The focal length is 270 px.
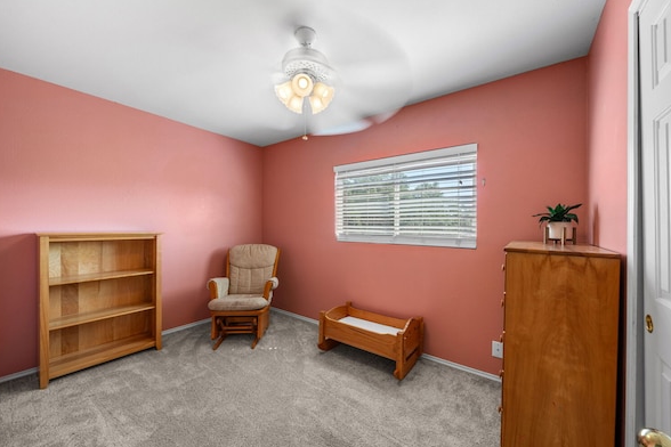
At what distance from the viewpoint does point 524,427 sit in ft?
4.06

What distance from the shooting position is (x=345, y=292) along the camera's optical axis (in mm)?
3025

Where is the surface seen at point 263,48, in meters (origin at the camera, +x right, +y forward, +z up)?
(-0.47, 1.75, 1.13)

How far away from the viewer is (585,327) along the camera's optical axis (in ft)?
3.71

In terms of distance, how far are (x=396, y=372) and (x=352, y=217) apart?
1554mm

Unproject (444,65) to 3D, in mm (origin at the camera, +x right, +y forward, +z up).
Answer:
(765, 1927, 1112)

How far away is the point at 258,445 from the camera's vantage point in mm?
1499

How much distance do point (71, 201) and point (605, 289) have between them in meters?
3.59

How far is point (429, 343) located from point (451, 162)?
1596 millimetres

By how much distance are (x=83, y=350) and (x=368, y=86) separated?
3.32 meters

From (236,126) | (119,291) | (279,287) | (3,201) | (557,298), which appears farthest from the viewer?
(279,287)

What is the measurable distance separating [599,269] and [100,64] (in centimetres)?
317

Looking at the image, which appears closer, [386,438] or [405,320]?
[386,438]

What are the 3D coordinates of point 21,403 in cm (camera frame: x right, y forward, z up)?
(-208, 178, -119)

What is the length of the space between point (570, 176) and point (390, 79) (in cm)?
142

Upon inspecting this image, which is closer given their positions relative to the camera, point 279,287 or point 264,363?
point 264,363

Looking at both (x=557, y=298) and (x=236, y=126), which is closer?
(x=557, y=298)

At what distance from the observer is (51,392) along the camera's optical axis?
6.23 ft

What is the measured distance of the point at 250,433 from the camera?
5.17 ft

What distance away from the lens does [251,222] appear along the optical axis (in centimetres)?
381

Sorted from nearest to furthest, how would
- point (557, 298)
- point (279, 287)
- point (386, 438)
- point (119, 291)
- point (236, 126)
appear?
1. point (557, 298)
2. point (386, 438)
3. point (119, 291)
4. point (236, 126)
5. point (279, 287)

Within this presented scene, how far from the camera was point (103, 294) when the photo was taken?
2512 millimetres

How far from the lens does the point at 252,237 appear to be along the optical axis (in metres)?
3.82
